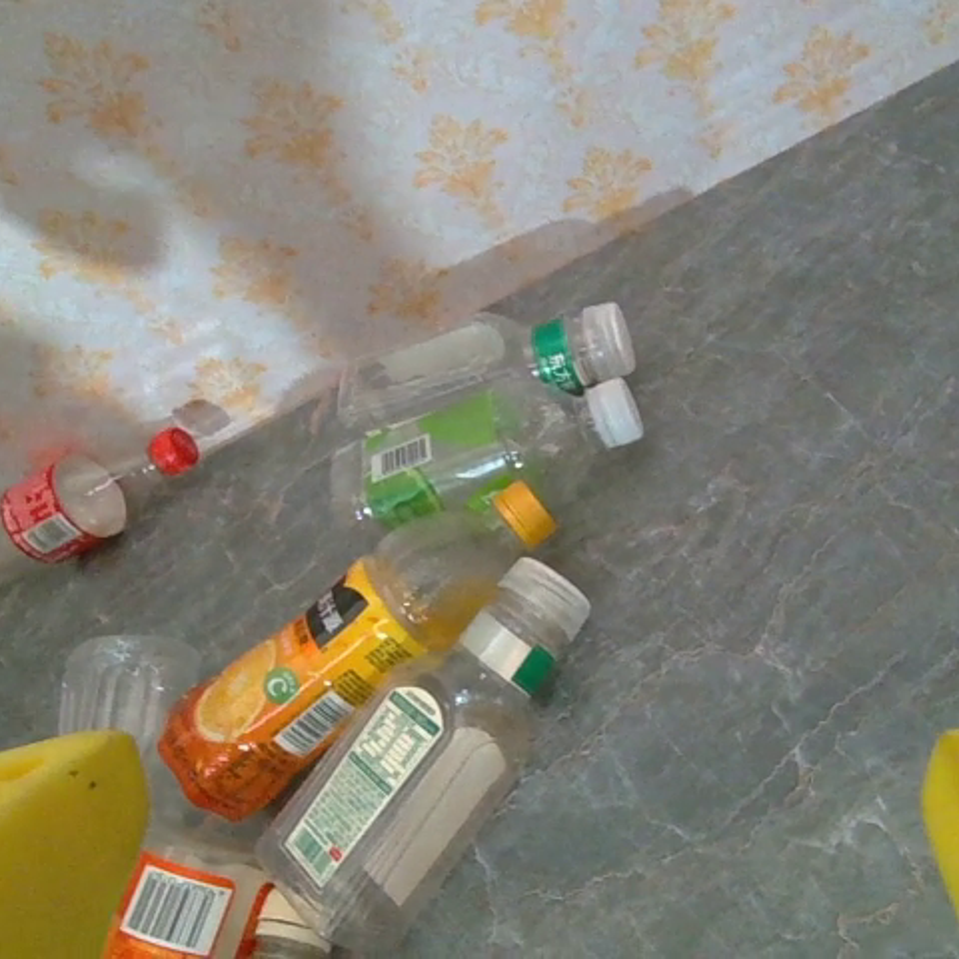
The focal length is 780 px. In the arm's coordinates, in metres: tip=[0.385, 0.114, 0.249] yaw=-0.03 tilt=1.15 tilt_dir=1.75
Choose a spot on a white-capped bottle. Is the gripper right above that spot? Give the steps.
White-capped bottle: at (374, 830)
Where the gripper would land: (822, 956)
Error right in the picture: about -0.143 m
Error up in the picture: about 0.041 m
Picture right, in the arm's axes = (cos(yaw), sin(yaw)) = (cos(-0.03), sin(-0.03)) = (1.000, -0.030)
Picture up, in the arm's axes = (-sin(yaw), cos(yaw)) = (0.030, 1.000)
Move = error right * picture right + error up * picture up = -0.143 * (1.000, -0.030) + 0.041 * (0.030, 1.000) = (-0.142, 0.045) m
Target = tip + move = (0.385, 0.114) + (-0.142, 0.045) = (0.243, 0.159) m
Distance to move = sqrt((-0.142)^2 + 0.045^2) = 0.149 m
Lined up (within 0.02 m)? 0.149 >= 0.02, so no
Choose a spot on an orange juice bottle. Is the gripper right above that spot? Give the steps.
Orange juice bottle: at (246, 730)
Where the gripper would land: (822, 956)
Error right in the picture: about -0.217 m
Error up in the picture: about 0.088 m
Picture right, in the arm's axes = (cos(yaw), sin(yaw)) = (cos(-0.03), sin(-0.03)) = (1.000, -0.030)
Picture up, in the arm's axes = (-sin(yaw), cos(yaw)) = (0.030, 1.000)
Move = error right * picture right + error up * picture up = -0.217 * (1.000, -0.030) + 0.088 * (0.030, 1.000) = (-0.214, 0.095) m
Target = tip + move = (0.385, 0.114) + (-0.214, 0.095) = (0.171, 0.209) m
Distance to move = sqrt((-0.214)^2 + 0.095^2) = 0.234 m
Lined up (within 0.02 m)? 0.234 >= 0.02, so no
